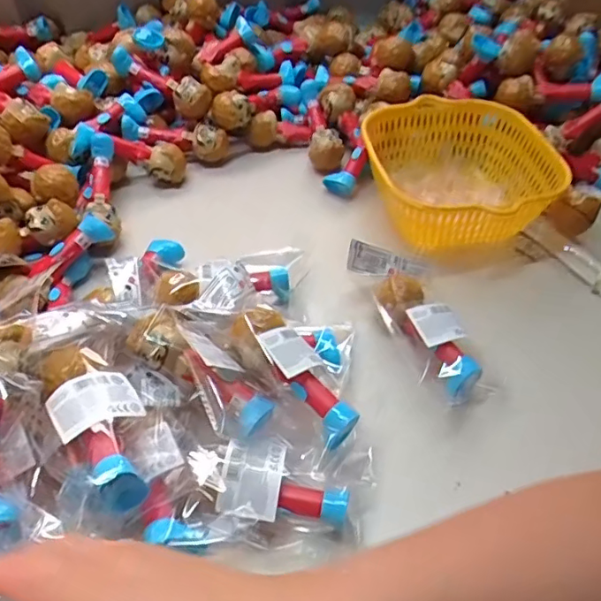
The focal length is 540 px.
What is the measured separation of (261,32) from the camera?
2.663ft

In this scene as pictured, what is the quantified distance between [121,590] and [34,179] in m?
0.450

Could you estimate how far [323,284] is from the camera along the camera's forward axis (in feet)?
1.753

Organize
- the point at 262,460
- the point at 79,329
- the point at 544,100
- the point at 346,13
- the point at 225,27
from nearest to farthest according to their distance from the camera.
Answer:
the point at 262,460 < the point at 79,329 < the point at 544,100 < the point at 225,27 < the point at 346,13

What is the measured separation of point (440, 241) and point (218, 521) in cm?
36.4

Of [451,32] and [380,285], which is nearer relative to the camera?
[380,285]

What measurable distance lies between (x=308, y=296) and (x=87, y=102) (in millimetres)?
356

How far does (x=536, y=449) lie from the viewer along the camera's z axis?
1.435 feet

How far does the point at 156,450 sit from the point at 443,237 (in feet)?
1.164

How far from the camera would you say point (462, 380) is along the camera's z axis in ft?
1.440

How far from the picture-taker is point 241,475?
1.183ft

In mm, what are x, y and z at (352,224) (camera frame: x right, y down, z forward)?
(64, -94, 671)

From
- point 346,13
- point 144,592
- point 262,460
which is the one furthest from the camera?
point 346,13

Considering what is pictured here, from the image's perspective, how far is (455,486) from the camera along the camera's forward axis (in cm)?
41.3

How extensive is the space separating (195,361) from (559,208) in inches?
15.58

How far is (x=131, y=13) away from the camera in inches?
32.03

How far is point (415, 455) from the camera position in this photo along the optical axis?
0.419 meters

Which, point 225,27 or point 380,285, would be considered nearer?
point 380,285

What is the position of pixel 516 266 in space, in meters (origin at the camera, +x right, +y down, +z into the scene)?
(0.229, -0.036, 0.575)

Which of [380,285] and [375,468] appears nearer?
[375,468]

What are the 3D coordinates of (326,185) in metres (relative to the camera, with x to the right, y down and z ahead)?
(0.031, -0.137, 0.644)

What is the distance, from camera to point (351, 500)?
374 millimetres

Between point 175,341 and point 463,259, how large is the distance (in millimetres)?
335
